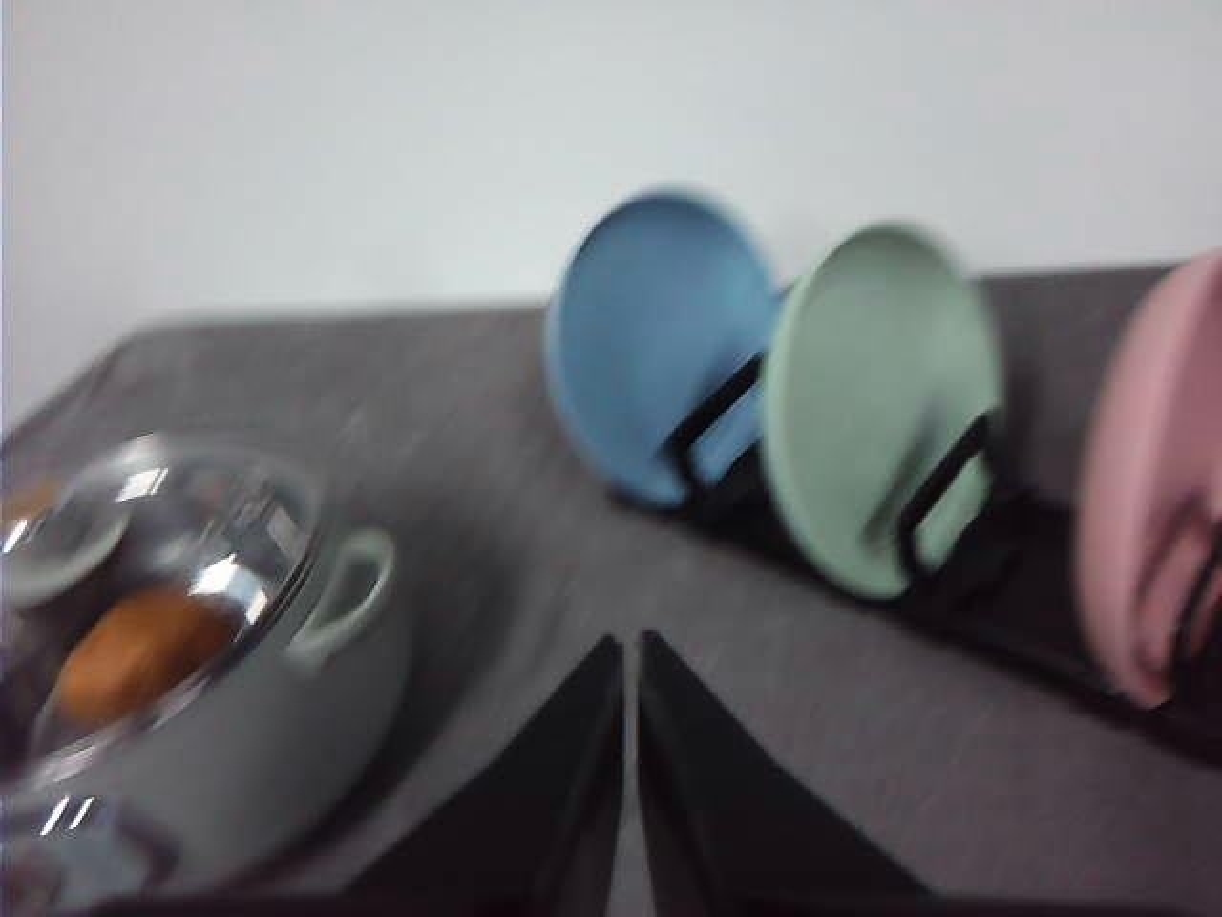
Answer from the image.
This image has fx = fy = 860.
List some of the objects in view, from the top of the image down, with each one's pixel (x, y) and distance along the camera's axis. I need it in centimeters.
1. blue plate: [665, 297]; 56.4 cm
2. green plate: [883, 356]; 48.0 cm
3. orange food item: [149, 640]; 46.3 cm
4. pink plate: [1106, 646]; 34.3 cm
5. gray cooking pot: [189, 791]; 38.2 cm

